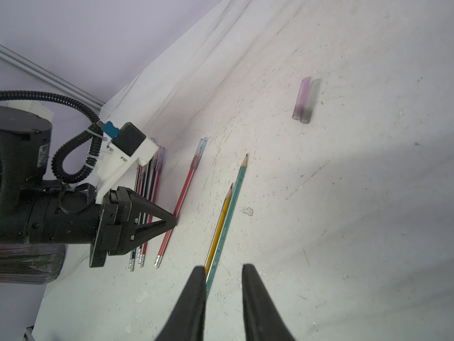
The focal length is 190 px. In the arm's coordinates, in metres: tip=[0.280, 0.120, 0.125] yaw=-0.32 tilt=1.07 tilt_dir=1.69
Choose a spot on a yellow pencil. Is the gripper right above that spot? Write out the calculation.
Yellow pencil: at (229, 194)
Spot straight below the gripper: (297, 272)
Error right in the image ≈ -0.070 m
Error up in the image ≈ 0.080 m
Image right, in the arm's axes = (cos(yaw), sin(yaw)) = (cos(-0.32), sin(-0.32)) = (0.949, -0.315)
Image up, in the arm's axes = (-sin(yaw), cos(yaw)) = (0.315, 0.949)
Move = error right * image right + error up * image up = -0.070 * (0.949, -0.315) + 0.080 * (0.315, 0.949) = (-0.041, 0.098) m
Target = tip + move = (0.280, 0.120) + (-0.041, 0.098) = (0.239, 0.218) m
Distance to move = sqrt((-0.041)^2 + 0.098^2) = 0.106 m
Lined up (within 0.02 m)? 0.106 >= 0.02, so no
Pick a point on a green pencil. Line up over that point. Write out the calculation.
Green pencil: at (244, 164)
Spot straight below the gripper: (297, 272)
Error right in the image ≈ -0.045 m
Error up in the image ≈ 0.114 m
Image right, in the arm's axes = (cos(yaw), sin(yaw)) = (cos(-0.32), sin(-0.32)) = (0.949, -0.315)
Image up, in the arm's axes = (-sin(yaw), cos(yaw)) = (0.315, 0.949)
Move = error right * image right + error up * image up = -0.045 * (0.949, -0.315) + 0.114 * (0.315, 0.949) = (-0.007, 0.122) m
Target = tip + move = (0.280, 0.120) + (-0.007, 0.122) = (0.273, 0.242) m
Distance to move = sqrt((-0.007)^2 + 0.122^2) = 0.122 m
Lined up before the move (within 0.02 m)? 0.122 >= 0.02, so no
